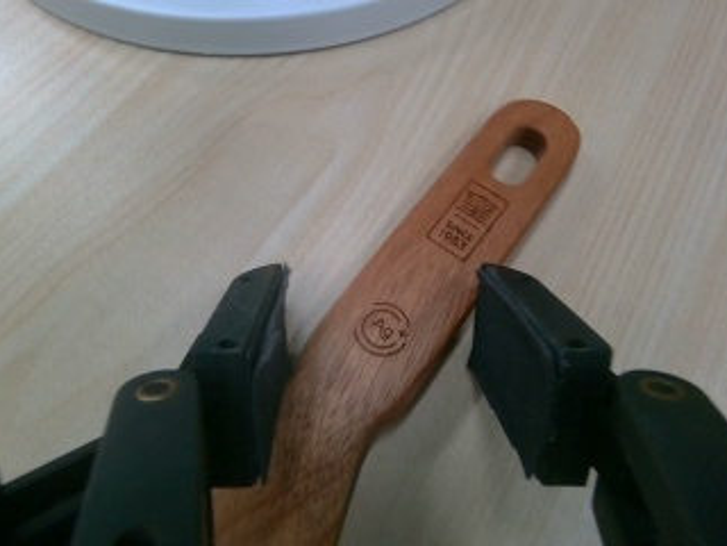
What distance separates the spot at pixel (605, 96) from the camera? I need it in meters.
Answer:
approximately 0.142 meters
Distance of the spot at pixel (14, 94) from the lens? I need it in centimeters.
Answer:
approximately 13.3 centimeters
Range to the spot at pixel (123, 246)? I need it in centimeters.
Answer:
approximately 11.7 centimeters
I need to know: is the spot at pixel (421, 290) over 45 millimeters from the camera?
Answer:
yes
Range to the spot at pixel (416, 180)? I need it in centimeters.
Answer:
approximately 12.8 centimeters
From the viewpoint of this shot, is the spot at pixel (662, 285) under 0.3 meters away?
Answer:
yes
